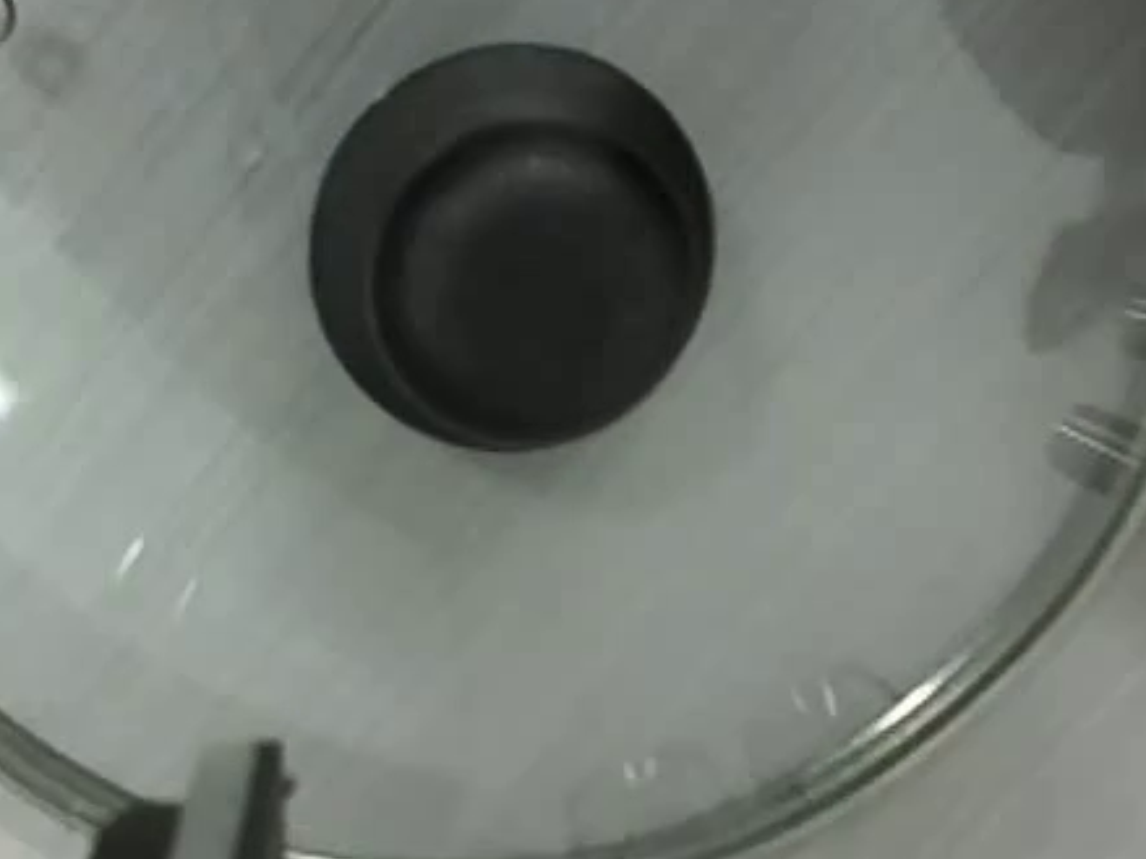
Does the black knob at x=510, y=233 come in narrower than 1.5 inches?
no
In the wrist camera image, which vertical direction is the black knob from the lid? Reply with down or up.
down
